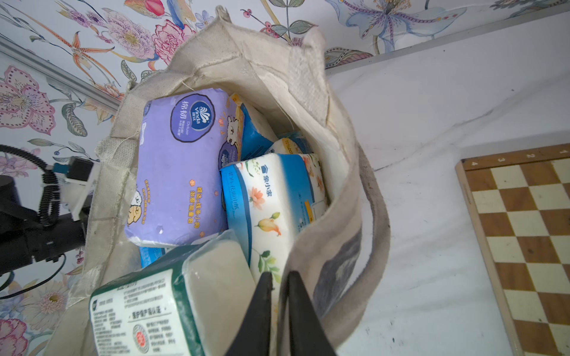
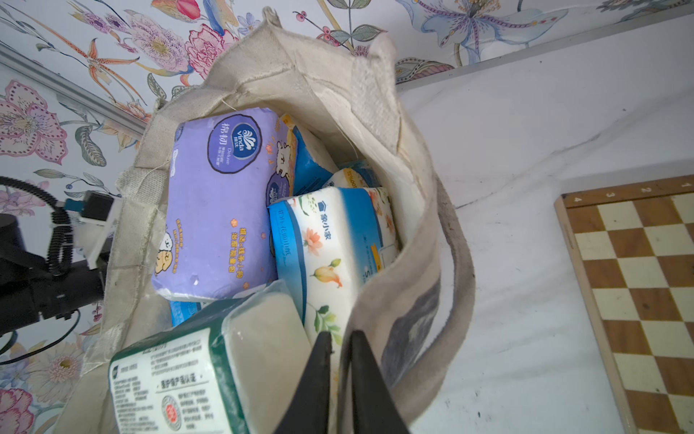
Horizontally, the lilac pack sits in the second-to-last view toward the left.
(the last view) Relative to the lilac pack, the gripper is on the right.
